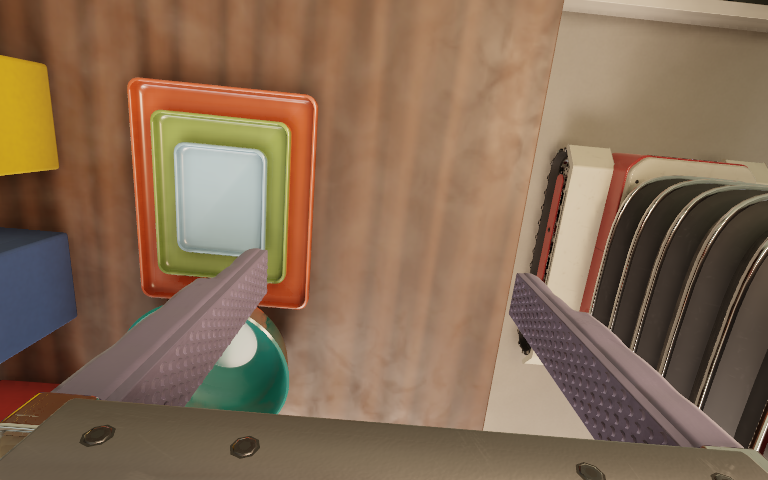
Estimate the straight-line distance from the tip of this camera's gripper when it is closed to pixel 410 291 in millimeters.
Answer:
196

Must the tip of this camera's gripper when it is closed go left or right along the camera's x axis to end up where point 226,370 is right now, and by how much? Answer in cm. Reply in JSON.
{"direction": "left", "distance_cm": 16.8}

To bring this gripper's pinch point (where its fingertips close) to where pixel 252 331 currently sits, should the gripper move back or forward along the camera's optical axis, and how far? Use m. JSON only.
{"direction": "forward", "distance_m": 0.192}

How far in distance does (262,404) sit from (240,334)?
7.2 cm

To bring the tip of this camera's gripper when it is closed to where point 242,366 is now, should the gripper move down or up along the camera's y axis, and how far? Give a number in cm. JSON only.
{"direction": "down", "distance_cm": 11.0}

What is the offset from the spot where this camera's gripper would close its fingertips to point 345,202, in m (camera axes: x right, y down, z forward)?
(-0.040, -0.058, 0.168)

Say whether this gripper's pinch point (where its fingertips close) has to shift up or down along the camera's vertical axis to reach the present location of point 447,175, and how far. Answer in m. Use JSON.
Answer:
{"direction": "up", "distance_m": 0.082}

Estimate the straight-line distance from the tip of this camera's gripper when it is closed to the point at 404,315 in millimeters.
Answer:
208

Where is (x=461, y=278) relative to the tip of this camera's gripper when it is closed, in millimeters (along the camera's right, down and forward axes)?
(74, 16, 189)

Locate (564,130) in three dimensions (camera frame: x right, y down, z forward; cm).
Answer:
(49.0, -29.7, 107.4)

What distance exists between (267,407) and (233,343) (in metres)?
0.073

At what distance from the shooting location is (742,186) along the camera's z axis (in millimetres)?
692

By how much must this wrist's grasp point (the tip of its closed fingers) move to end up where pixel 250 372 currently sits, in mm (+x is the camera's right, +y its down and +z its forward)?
(-142, 115, 203)

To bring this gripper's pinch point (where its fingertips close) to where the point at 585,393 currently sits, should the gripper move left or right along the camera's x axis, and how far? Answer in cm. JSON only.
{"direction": "right", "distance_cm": 6.4}

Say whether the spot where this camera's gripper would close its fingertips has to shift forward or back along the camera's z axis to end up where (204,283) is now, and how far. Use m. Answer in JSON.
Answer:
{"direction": "back", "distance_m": 0.054}

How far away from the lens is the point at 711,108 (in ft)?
3.483

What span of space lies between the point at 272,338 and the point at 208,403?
0.430 feet

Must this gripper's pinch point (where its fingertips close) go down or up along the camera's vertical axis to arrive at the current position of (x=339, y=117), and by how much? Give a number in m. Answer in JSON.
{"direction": "up", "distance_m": 0.132}

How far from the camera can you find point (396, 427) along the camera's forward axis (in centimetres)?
7.3

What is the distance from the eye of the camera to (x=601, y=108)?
1.060 m
